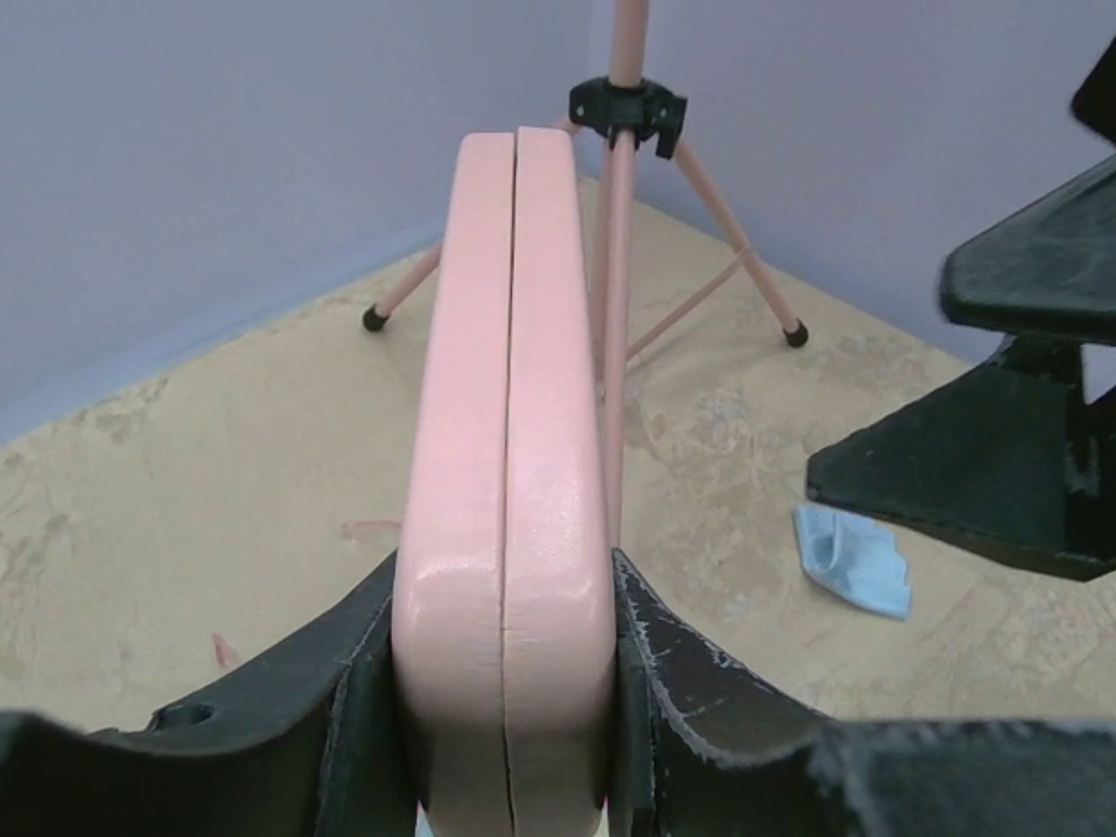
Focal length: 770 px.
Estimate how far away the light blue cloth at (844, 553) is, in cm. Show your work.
Physical size ≈ 8.1 cm
Opposite edges: (796, 529), (908, 585)
Size in the image = √((908 − 796)² + (585 − 529)²) = 125 px
Depth = focal length × physical size ÷ size in the image = 770 × 8.1 ÷ 125 = 49.9 cm
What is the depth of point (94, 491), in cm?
55.0
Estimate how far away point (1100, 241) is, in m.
0.124
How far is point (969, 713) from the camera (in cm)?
46.1
